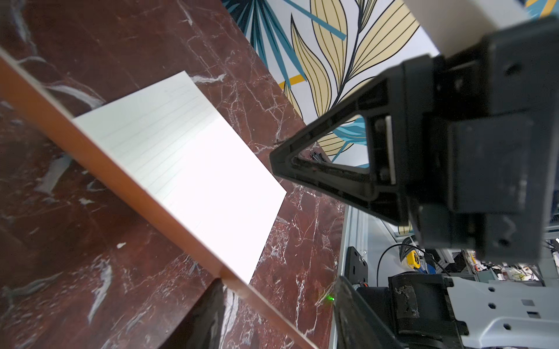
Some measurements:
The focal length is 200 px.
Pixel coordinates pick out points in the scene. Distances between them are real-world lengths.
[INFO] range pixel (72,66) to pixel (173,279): 19.5 centimetres.
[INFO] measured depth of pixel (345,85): 43.6 centimetres.
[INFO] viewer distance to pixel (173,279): 17.3 centimetres.
